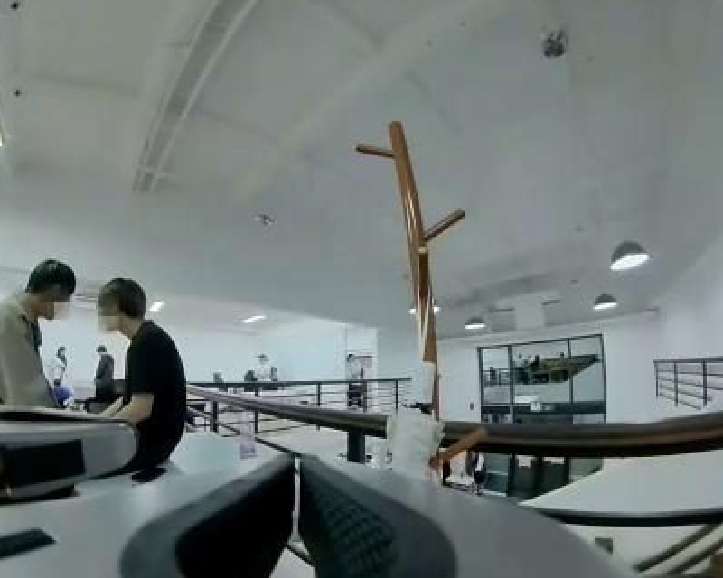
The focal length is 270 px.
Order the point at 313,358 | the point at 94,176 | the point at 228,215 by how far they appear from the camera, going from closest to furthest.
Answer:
1. the point at 94,176
2. the point at 228,215
3. the point at 313,358

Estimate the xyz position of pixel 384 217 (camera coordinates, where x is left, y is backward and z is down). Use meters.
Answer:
(-0.372, -4.396, -1.127)

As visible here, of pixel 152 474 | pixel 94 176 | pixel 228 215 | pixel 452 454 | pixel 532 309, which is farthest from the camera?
pixel 532 309

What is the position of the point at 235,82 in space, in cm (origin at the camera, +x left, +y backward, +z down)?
(105.4, -209.8, -199.2)

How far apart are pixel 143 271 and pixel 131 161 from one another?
1.511 meters

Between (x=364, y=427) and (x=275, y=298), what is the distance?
364.8cm

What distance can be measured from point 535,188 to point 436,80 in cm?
240.1

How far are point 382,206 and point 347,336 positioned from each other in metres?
2.719

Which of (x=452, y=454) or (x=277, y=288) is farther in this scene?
(x=277, y=288)

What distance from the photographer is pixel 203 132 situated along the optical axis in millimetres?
2502

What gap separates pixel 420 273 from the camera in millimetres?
488

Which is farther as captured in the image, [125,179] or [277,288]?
[277,288]

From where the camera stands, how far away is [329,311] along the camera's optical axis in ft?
16.338

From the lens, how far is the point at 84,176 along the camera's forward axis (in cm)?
229.9

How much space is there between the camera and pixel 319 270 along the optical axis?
188.45 inches

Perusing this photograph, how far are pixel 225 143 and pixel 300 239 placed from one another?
2045 millimetres

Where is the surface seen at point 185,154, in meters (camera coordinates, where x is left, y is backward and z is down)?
(2.005, -2.696, -1.694)

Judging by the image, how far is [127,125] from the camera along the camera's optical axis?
1993 millimetres

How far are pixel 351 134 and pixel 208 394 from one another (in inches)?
121.03

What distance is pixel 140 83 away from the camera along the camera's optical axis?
1.680 meters

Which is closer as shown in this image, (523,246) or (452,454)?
(452,454)

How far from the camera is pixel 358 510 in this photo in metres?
0.065

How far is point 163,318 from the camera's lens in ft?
12.916
